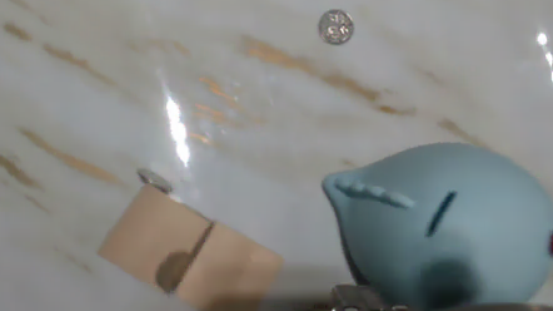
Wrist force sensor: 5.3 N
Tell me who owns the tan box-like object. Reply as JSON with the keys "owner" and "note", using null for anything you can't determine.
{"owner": null, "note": "The photo can't show who owns it."}
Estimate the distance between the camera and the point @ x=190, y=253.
Maybe 33.3cm.
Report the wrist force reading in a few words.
5.3 N
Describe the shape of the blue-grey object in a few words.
Rounded, with a pointed tip
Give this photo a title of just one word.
Coins
